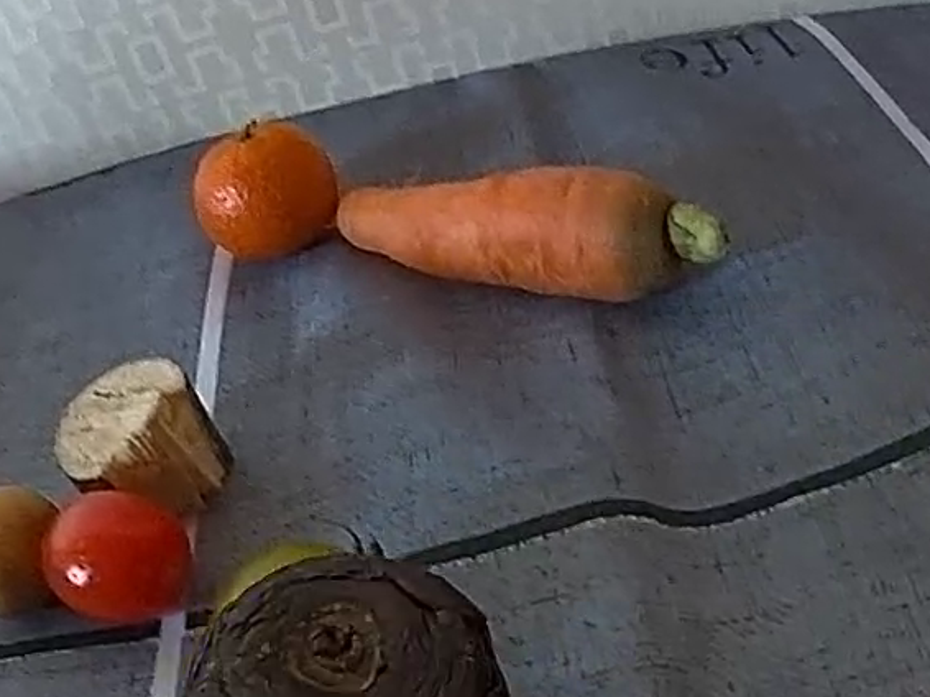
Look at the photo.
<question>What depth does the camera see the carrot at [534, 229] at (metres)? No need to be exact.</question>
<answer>about 0.21 m</answer>
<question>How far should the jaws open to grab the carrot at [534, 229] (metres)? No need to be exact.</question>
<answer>about 0.03 m</answer>
